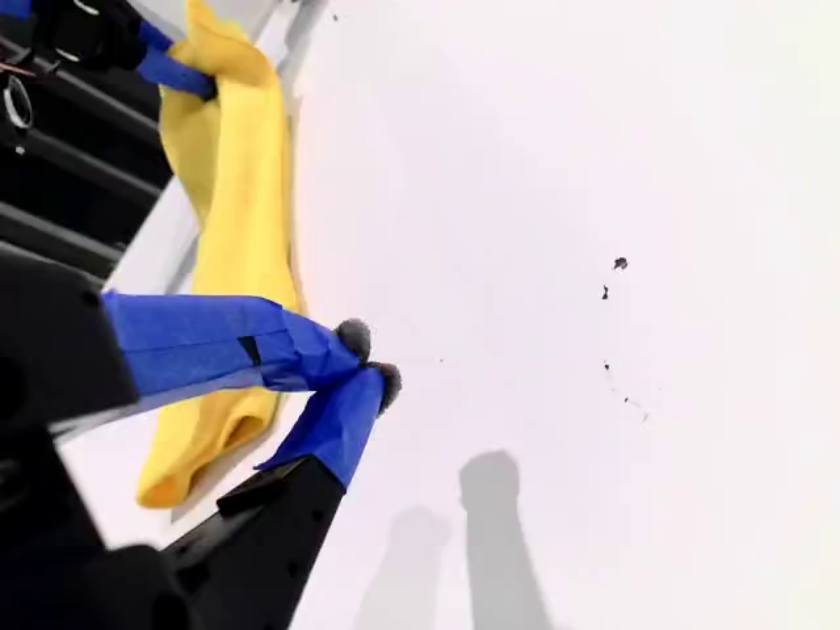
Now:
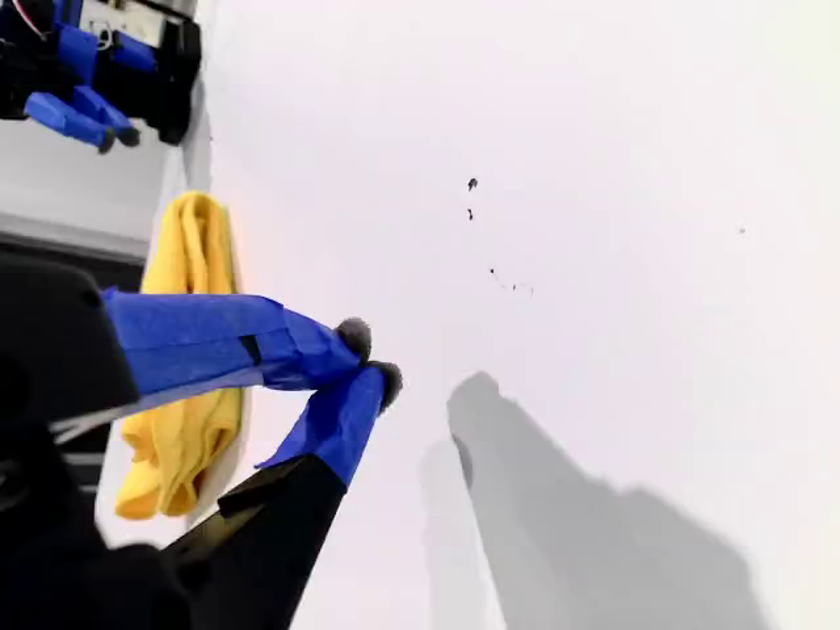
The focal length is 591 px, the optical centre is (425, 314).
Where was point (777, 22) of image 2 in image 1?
out of view
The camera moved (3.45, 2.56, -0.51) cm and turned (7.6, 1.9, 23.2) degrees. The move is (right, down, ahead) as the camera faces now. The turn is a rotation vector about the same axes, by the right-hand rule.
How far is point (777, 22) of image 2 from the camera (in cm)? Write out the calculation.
Match in image 1: out of view, so can't triangulate
Estimated depth ≈ 9.4 cm
